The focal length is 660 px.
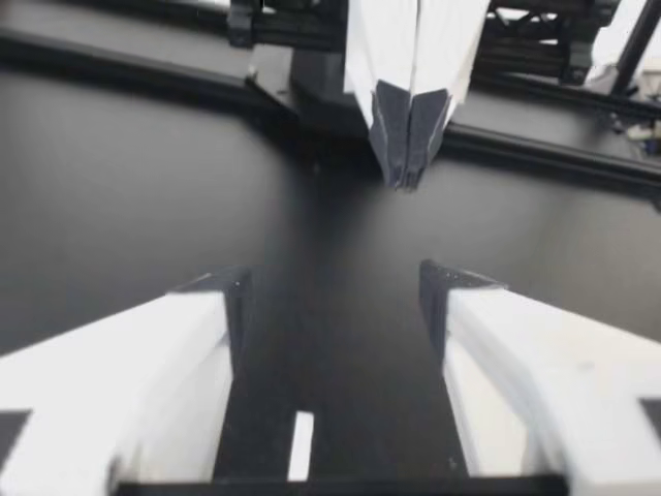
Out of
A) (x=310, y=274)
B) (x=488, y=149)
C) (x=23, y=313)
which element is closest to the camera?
(x=23, y=313)

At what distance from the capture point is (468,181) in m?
0.578

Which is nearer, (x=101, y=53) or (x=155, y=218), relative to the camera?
(x=155, y=218)

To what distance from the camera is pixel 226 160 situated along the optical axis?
1.746 ft

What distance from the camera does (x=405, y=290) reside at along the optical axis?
45.5cm

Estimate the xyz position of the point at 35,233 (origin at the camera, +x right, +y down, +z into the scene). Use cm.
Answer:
(-20.7, -0.8, 43.1)

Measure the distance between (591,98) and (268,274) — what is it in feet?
1.601

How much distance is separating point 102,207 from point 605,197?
1.411 ft

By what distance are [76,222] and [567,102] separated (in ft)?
1.784

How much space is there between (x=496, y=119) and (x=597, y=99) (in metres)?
0.155

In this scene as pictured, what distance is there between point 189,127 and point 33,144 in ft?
0.400

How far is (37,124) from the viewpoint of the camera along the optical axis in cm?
52.1

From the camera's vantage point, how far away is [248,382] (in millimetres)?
374

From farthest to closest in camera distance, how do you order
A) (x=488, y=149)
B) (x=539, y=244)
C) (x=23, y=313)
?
(x=488, y=149), (x=539, y=244), (x=23, y=313)

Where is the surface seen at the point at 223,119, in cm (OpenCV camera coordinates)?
(-11.2, -11.0, 57.8)

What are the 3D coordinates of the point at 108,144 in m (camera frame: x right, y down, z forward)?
(-0.191, -0.079, 0.520)

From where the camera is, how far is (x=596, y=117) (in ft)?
2.397

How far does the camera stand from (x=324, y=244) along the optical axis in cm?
47.7

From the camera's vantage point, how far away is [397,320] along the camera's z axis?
0.433 meters

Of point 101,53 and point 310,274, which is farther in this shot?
point 101,53

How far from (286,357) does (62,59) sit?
379 millimetres

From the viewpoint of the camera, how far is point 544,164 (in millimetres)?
625

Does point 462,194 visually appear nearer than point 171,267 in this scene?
No
